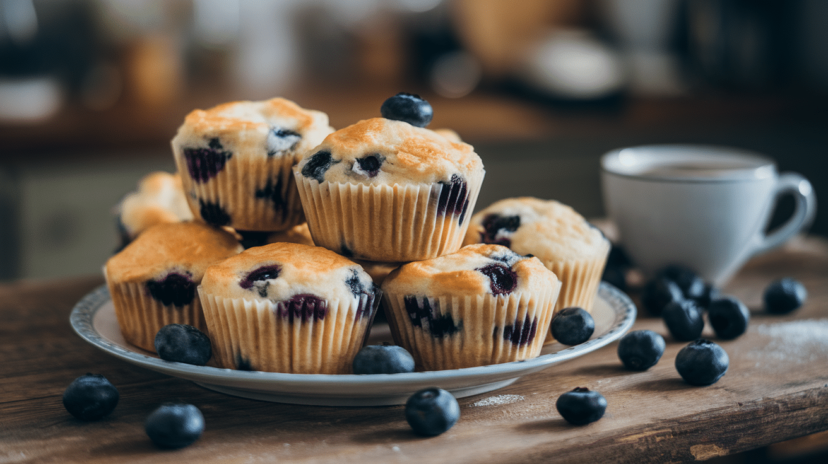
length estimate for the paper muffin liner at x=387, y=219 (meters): 0.066
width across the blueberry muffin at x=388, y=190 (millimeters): 71
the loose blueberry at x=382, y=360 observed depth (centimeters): 41.5
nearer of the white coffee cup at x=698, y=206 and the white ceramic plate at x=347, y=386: white ceramic plate
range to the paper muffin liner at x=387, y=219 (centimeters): 45.5
